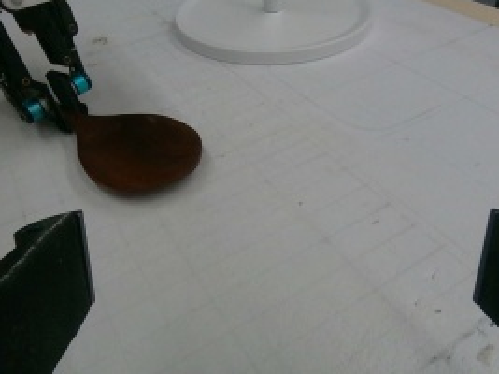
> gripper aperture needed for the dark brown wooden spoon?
About 0.085 metres
